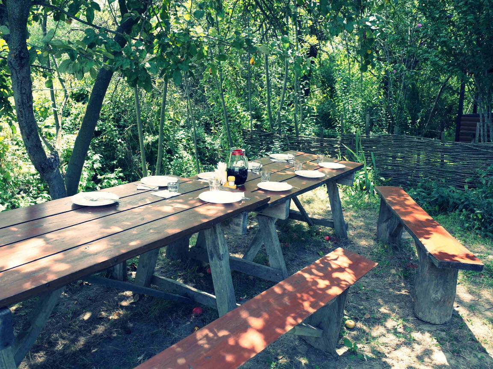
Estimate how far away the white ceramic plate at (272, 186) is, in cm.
291.2
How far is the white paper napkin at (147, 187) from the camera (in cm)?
274.4
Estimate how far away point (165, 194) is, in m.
2.62
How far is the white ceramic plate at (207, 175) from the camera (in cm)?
311.7
